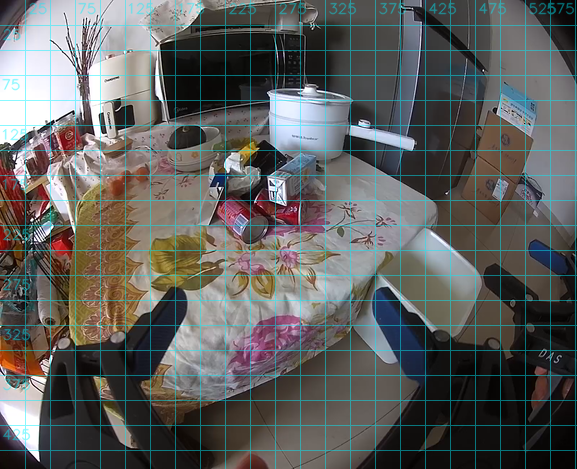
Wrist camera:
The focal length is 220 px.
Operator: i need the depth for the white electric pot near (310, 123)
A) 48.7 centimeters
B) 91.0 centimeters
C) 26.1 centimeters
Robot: A) 48.7 centimeters
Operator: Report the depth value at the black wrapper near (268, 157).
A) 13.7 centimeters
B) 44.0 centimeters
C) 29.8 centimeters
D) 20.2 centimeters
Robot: B) 44.0 centimeters
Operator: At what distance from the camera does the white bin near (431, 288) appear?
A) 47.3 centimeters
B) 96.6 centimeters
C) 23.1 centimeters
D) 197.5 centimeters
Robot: A) 47.3 centimeters
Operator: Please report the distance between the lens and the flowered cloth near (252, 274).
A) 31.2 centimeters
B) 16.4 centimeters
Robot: A) 31.2 centimeters
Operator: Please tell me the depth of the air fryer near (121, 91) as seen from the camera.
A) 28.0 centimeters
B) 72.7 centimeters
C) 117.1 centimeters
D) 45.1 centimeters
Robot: D) 45.1 centimeters
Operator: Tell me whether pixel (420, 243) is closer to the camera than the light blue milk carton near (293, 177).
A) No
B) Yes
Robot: A) No
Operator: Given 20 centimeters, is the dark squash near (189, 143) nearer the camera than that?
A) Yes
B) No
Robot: B) No
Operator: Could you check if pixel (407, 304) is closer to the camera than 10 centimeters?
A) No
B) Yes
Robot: A) No
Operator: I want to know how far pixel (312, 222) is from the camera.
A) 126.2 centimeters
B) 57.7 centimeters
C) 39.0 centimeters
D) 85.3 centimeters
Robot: C) 39.0 centimeters
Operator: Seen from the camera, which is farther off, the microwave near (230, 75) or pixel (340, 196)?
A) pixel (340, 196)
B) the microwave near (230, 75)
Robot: B) the microwave near (230, 75)
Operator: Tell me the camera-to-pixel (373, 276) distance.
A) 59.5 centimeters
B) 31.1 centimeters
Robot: B) 31.1 centimeters
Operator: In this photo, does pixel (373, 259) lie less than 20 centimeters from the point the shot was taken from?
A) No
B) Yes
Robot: A) No
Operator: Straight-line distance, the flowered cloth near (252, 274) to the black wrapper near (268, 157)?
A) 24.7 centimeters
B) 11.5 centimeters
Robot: A) 24.7 centimeters
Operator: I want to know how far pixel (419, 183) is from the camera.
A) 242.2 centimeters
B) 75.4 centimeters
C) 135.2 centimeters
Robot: B) 75.4 centimeters
